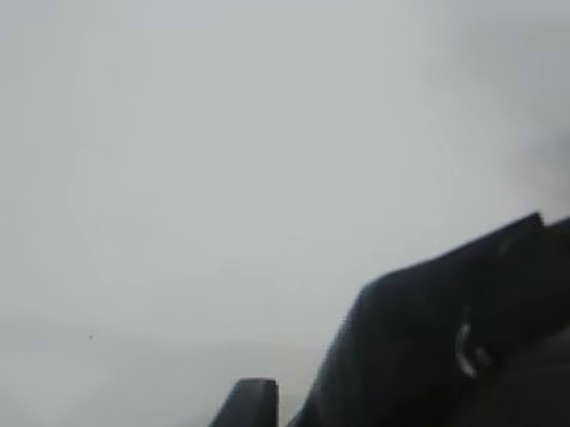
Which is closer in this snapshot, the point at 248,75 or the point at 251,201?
the point at 251,201

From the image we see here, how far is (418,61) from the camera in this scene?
387 mm

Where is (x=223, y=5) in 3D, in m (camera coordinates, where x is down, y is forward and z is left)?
(-0.111, 0.415, 0.032)

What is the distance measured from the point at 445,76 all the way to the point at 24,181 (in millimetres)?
203

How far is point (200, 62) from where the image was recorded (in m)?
0.38

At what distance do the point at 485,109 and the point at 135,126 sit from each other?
16.3 cm

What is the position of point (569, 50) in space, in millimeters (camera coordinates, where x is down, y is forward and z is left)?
(-86, 400, -149)

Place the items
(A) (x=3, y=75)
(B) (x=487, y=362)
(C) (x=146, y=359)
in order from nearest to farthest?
(B) (x=487, y=362) < (C) (x=146, y=359) < (A) (x=3, y=75)

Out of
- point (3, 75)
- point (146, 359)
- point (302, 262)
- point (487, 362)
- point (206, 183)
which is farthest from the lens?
point (3, 75)

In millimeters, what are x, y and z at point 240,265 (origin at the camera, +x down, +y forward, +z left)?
(20, 288, 17)

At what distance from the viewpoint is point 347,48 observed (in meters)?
0.39

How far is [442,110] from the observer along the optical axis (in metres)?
0.36

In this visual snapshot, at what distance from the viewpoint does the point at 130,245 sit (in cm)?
29.3

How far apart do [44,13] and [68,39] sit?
2.7cm

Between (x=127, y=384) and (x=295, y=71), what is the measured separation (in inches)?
7.32

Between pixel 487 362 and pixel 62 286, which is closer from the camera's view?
pixel 487 362

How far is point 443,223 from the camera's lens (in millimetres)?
306

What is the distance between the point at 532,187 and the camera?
323mm

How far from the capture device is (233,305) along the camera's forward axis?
27.4 centimetres

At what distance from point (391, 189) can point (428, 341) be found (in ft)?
0.80

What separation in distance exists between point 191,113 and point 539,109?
165 mm

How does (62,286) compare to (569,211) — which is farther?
(569,211)

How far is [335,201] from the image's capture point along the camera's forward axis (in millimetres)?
313
